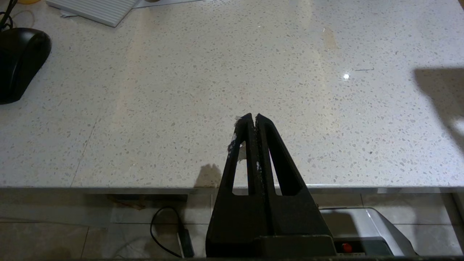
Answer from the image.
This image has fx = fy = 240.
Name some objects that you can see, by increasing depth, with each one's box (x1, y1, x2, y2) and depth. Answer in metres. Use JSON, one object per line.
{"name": "black computer mouse", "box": [0, 28, 51, 104], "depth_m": 0.311}
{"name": "black power adapter", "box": [150, 206, 194, 258], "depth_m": 1.057}

